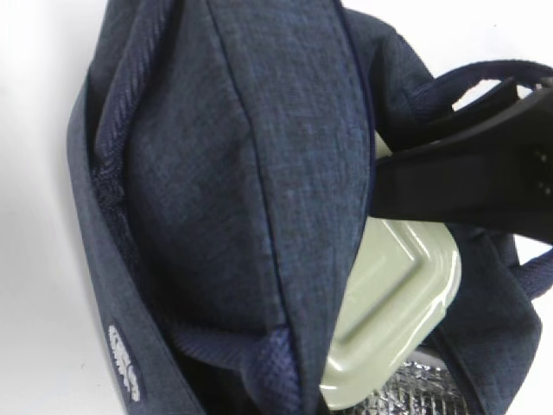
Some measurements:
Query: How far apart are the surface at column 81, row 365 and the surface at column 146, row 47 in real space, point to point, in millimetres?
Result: 183 mm
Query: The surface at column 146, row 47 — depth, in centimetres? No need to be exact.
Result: 13 cm
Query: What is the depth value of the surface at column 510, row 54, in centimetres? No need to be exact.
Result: 47 cm
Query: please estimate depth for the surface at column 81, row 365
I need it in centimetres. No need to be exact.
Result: 23 cm
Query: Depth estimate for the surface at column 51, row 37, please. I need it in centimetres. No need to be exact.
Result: 29 cm
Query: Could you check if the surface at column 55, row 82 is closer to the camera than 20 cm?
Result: no
